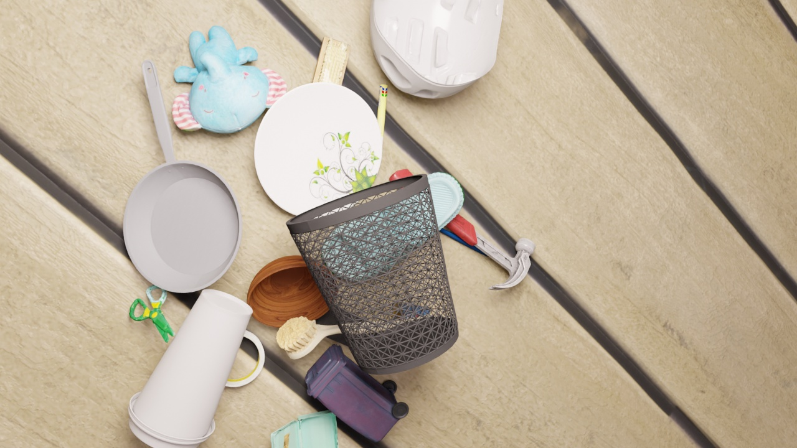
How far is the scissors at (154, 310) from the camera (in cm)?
87.5
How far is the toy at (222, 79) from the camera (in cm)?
89.9
